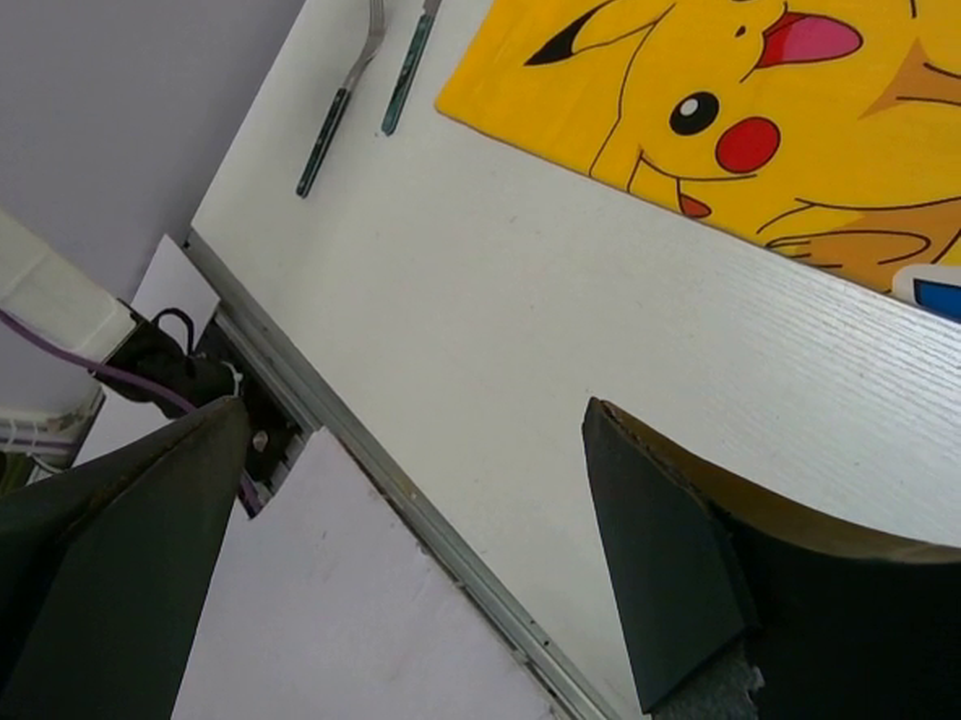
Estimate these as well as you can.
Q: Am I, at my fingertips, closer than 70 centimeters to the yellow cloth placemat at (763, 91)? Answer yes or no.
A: Yes.
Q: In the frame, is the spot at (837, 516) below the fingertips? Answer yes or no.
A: Yes.
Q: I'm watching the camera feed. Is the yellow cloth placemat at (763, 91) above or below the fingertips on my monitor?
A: Above.
